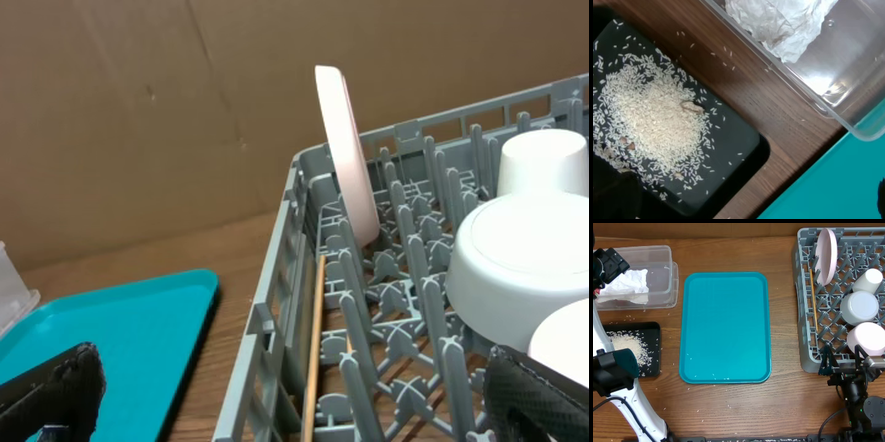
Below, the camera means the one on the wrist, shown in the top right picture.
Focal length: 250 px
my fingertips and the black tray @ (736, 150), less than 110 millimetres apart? No.
